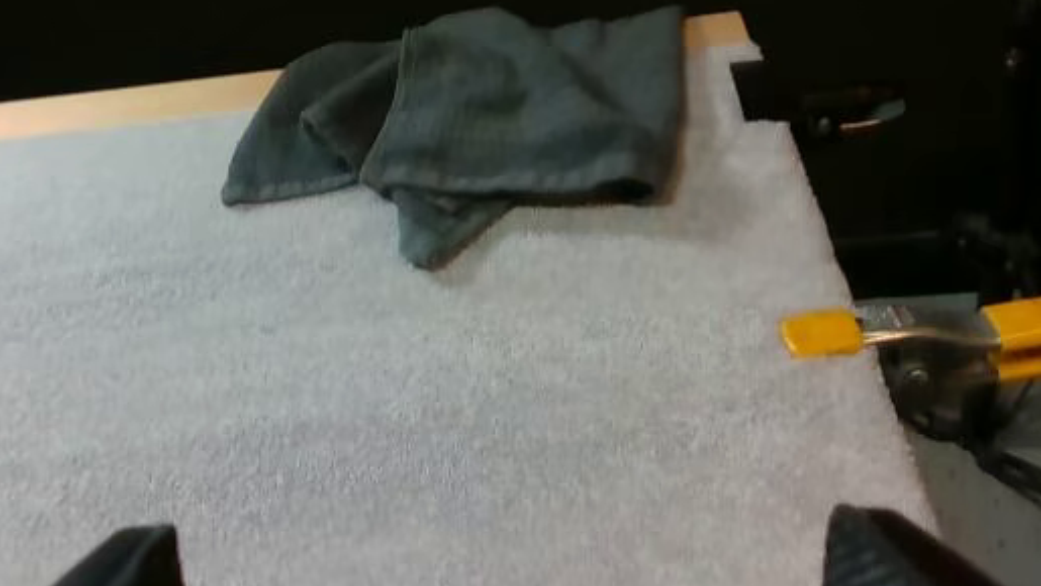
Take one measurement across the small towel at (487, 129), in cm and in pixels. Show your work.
True size ≈ 28.3 cm
Opposite edges: (224, 195), (683, 81)
Apparent size = √((683 - 224)² + (195 - 81)²) = 473 px
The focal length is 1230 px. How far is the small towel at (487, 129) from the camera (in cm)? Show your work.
Distance from the camera = focal length × true size / apparent size = 1230 × 28.3 / 473 = 73.6 cm
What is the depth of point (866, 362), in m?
0.575
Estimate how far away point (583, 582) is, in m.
0.507
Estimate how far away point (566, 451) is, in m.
0.568
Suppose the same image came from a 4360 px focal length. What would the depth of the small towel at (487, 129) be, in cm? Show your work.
Distance from the camera = focal length × true size / apparent size = 4360 × 28.3 / 473 = 260.9 cm
